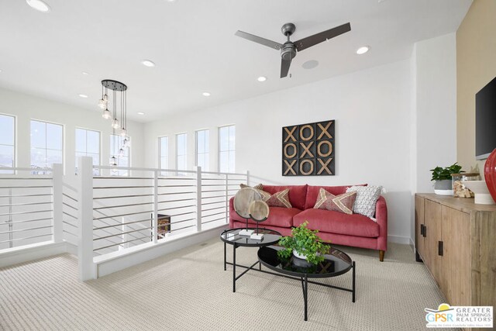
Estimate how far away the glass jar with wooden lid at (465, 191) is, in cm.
196.6
